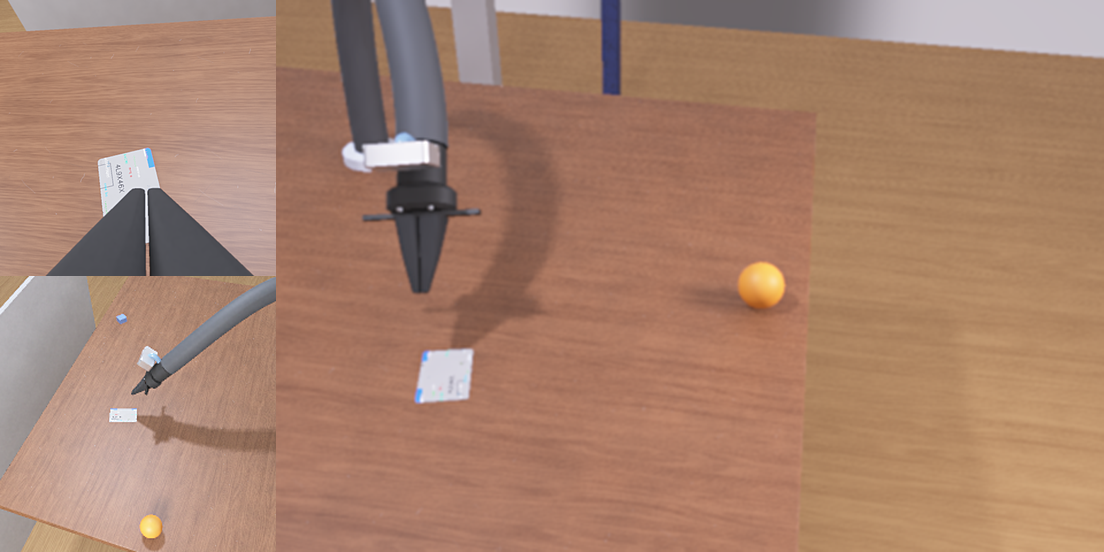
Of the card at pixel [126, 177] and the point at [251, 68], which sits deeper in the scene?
point at [251, 68]

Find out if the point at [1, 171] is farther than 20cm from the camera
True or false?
True

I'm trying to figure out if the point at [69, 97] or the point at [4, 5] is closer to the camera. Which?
point at [69, 97]

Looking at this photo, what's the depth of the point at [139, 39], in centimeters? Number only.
33.5

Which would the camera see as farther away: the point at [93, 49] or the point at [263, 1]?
point at [263, 1]

